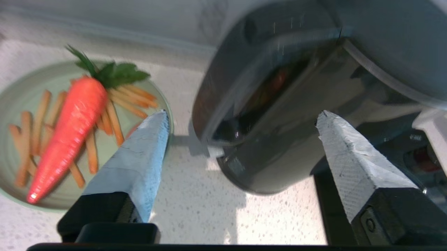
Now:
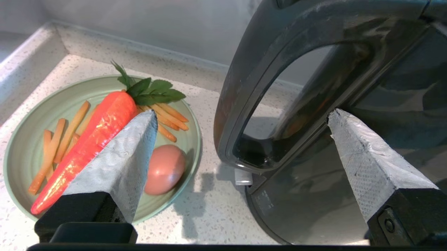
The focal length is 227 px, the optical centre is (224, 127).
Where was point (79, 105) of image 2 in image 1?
[38, 95]
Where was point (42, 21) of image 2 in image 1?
out of view
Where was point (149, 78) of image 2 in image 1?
[114, 63]
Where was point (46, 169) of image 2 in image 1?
[26, 163]
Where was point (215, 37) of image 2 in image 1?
[170, 16]
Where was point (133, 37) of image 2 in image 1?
[84, 18]
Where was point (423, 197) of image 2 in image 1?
on the gripper
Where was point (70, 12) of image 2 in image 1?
out of view
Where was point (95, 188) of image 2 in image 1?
on the gripper
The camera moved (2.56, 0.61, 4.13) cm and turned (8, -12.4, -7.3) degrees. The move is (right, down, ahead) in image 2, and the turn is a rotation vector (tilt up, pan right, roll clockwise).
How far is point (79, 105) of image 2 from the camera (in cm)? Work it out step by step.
Match in image 1: (38, 95)
Lens distortion: small
Without the rotation = (38, 95) rotated by (-8, 12.4, 7.3) degrees = (113, 112)
Parallax in x = 113 - 79 = 34 px
Pixels from centre = 113 - 224 = -111 px
Depth = (focal length * move right - pixels from centre * move ahead) / parallax = (227 * 2.56 - (-111) * 4.13) / 34 = (581.12 - (-458.43)) / 34 = 1039.55 / 34 = 30.6 cm
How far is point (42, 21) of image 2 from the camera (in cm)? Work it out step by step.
Match in image 1: out of view, so can't triangulate
Depth ≈ 31.2 cm
